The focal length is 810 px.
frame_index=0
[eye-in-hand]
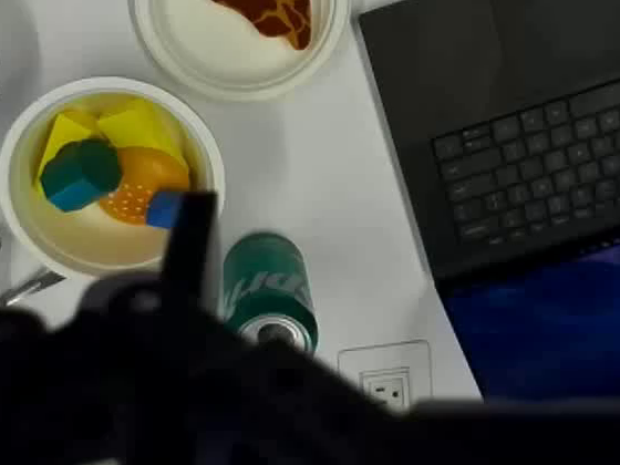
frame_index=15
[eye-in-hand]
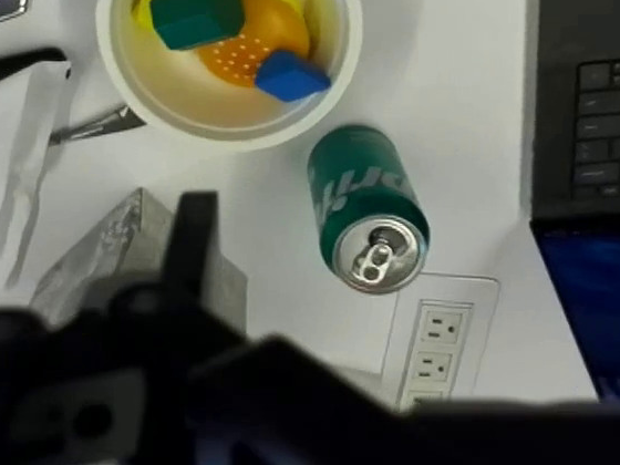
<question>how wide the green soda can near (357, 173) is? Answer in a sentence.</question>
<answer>It measures about 6.3 cm.</answer>
